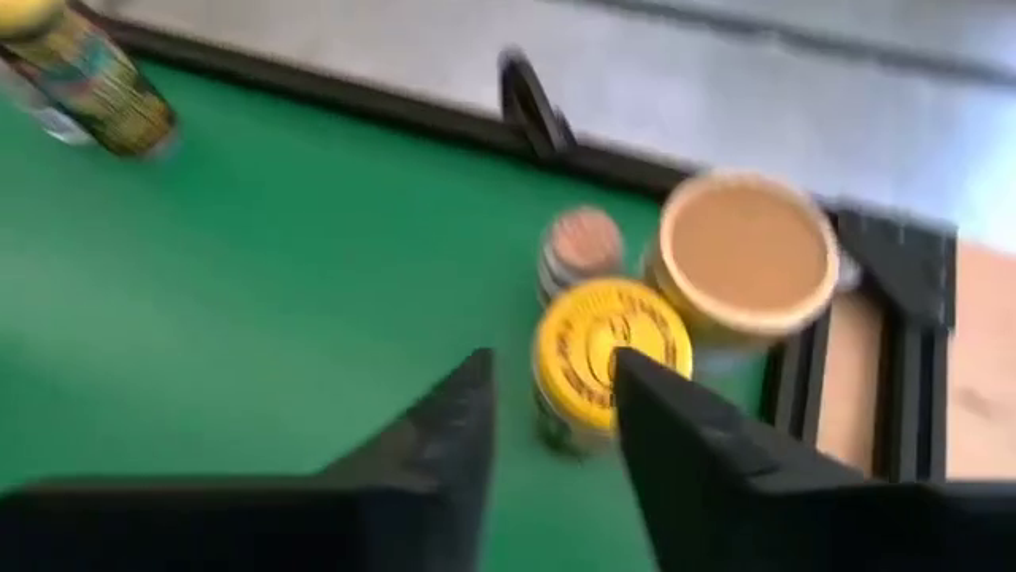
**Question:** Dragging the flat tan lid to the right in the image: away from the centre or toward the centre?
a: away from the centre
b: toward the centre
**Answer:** a

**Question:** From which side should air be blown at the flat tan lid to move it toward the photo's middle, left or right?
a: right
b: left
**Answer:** a

